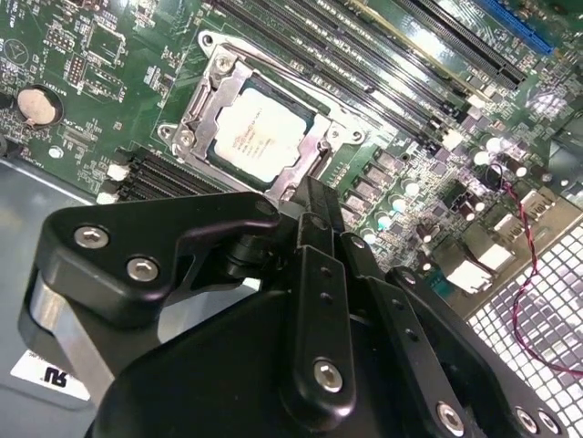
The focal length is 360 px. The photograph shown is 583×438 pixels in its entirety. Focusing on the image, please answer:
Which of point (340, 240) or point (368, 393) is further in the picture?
point (340, 240)

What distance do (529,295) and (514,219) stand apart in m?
0.045

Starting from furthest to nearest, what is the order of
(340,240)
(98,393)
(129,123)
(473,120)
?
(129,123)
(473,120)
(340,240)
(98,393)

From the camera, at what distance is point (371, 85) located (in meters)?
0.192

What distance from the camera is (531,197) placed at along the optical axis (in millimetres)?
206

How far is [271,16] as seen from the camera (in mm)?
177

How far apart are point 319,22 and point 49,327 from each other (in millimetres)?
171

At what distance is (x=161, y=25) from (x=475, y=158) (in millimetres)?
184

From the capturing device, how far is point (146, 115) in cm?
20.4

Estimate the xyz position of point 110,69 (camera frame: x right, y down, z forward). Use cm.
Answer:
(-9.7, -7.9, 19.3)

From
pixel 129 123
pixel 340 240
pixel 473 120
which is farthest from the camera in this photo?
pixel 129 123

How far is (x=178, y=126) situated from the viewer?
0.206 meters

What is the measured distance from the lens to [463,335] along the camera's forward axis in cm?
10.1

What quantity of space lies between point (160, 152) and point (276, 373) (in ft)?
0.581

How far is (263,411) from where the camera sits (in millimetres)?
61

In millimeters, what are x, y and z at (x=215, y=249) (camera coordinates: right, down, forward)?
(-23, 10, 110)

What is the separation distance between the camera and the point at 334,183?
222 millimetres

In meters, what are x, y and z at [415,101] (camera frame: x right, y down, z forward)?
(0.068, -0.062, 0.195)

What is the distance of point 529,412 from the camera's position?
8.1 cm

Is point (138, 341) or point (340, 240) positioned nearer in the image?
point (138, 341)

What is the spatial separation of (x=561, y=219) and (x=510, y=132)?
2.18 inches

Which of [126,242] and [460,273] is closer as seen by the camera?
[126,242]

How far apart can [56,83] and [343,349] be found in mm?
212
